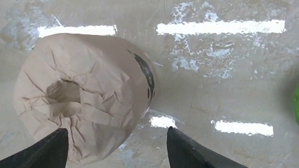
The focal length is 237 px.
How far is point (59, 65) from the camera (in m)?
0.178
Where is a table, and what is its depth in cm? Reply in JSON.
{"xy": [210, 77], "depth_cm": 26.0}
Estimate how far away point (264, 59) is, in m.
0.242
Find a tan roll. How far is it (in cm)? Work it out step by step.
Location: (84, 101)
Opposite edges: (28, 56), (136, 125)
Span in the image = √((136 − 28)² + (125 − 56)²) = 128 px
Physical span ≈ 10.3 cm
Depth = focal length × physical span ÷ span in the image = 237 × 10.3 ÷ 128 = 19.1 cm
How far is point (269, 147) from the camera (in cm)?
25.6
